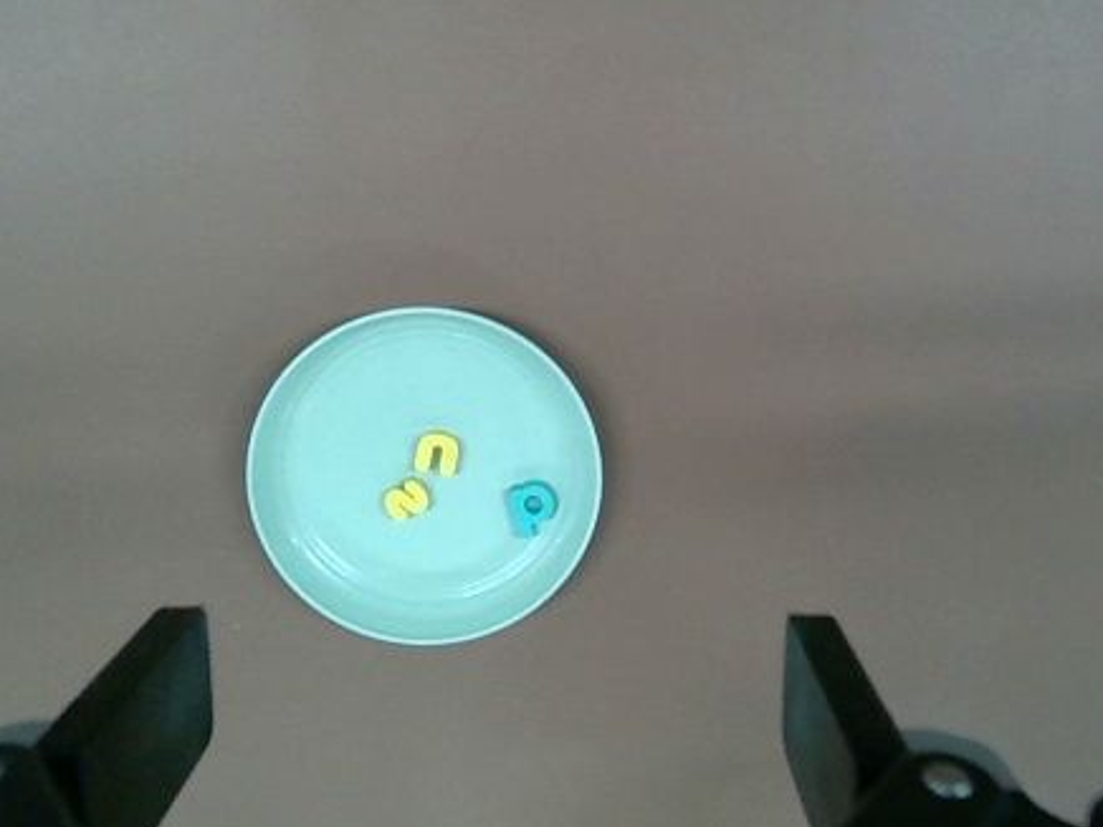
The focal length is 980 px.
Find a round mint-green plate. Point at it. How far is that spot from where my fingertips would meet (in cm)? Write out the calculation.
Where the fingertips would meet: pixel (505, 636), depth ≈ 16.4 cm
Round mint-green plate: pixel (416, 542), depth ≈ 57.2 cm
Forward = object depth - fingertip depth = 57.2 - 16.4 = 40.8 cm
Right of the fingertips ≈ -7.9 cm
Down from the fingertips ≈ 9.4 cm
Straight-line distance = √(forward² + right² + down²) = √(40.8² + (-7.9)² + 9.4²) = 42.6 cm
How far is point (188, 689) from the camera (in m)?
0.14
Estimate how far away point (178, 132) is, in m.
0.54
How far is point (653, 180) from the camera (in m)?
0.55
